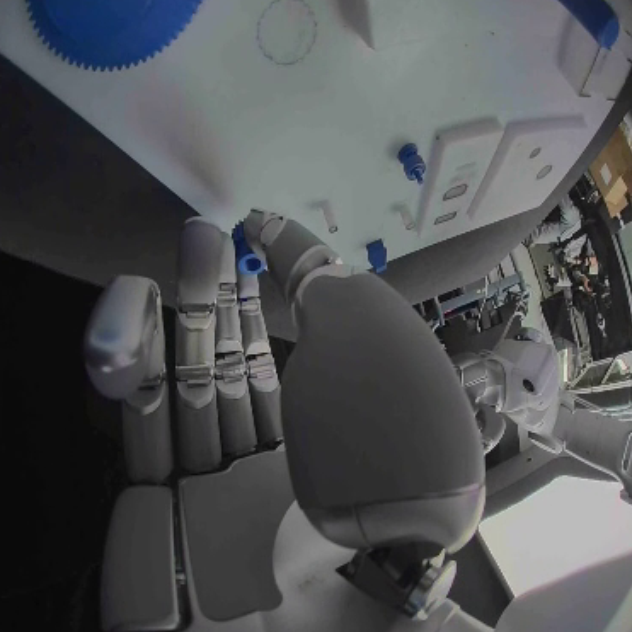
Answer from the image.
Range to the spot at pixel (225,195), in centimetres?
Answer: 12.3 centimetres.
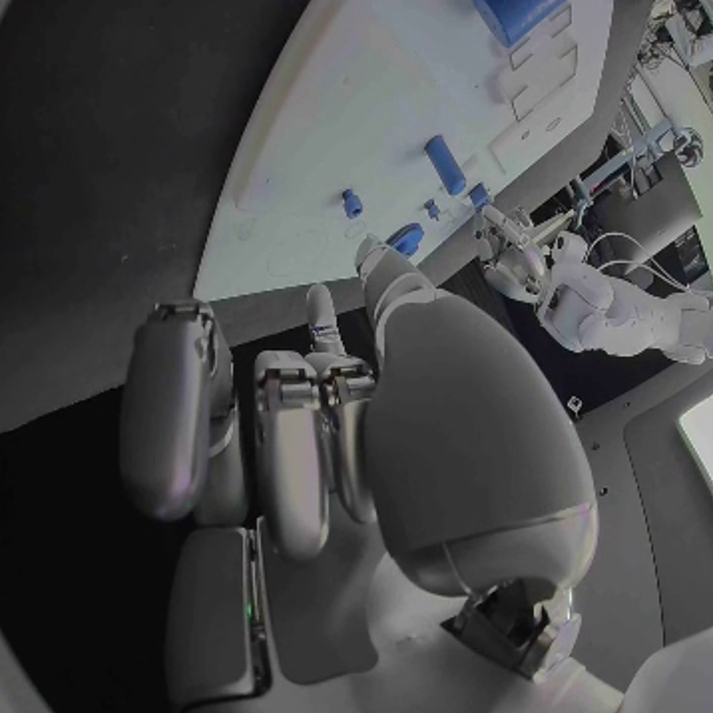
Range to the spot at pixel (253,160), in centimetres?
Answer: 11.8 centimetres.
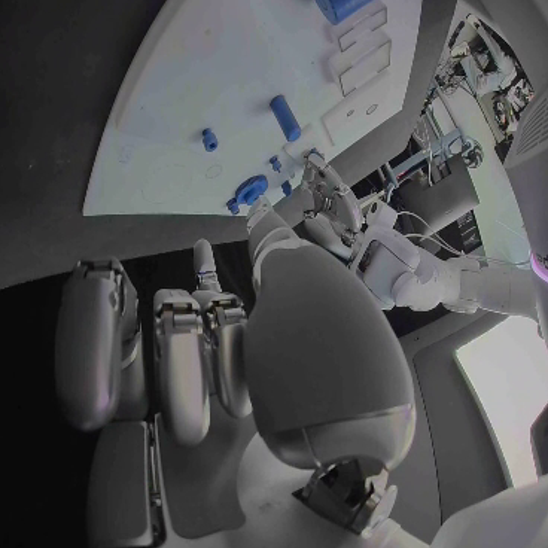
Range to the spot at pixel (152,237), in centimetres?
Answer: 29.8 centimetres.
